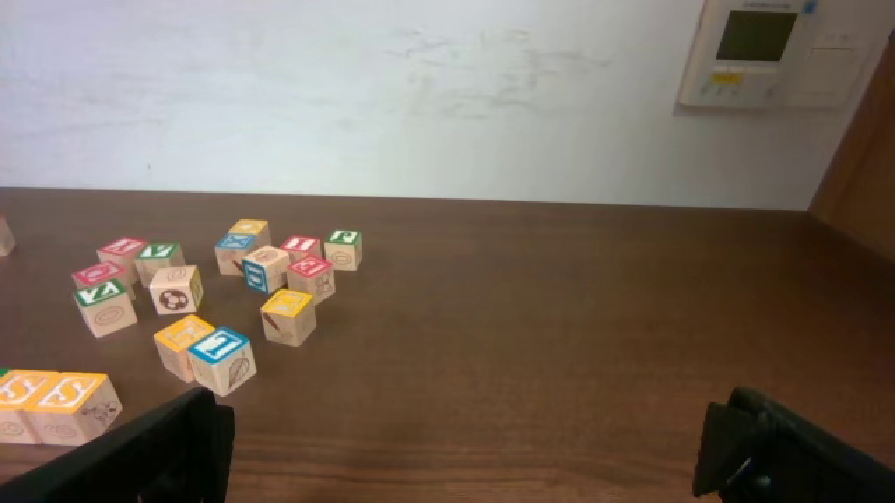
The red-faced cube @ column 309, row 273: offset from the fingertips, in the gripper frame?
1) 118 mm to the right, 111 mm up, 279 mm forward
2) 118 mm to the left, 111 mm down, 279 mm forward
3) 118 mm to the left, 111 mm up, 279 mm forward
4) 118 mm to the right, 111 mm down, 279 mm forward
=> 2)
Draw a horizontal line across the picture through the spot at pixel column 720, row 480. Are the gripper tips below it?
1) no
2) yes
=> 1)
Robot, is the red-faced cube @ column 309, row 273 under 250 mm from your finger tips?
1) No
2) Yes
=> 1)
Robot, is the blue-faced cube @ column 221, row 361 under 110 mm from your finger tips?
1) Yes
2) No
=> 2)
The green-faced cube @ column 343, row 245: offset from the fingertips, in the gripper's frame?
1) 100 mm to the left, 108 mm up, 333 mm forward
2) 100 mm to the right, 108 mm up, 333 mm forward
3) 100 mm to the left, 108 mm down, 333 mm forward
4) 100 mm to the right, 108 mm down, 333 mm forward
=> 3)
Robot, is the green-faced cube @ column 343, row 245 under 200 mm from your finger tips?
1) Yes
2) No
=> 2)
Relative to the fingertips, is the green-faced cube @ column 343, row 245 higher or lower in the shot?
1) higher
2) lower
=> 1)
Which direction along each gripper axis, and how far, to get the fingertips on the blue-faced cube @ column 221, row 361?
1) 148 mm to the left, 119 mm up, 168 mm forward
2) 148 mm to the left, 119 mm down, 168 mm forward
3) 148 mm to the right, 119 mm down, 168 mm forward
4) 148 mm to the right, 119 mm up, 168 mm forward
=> 2)
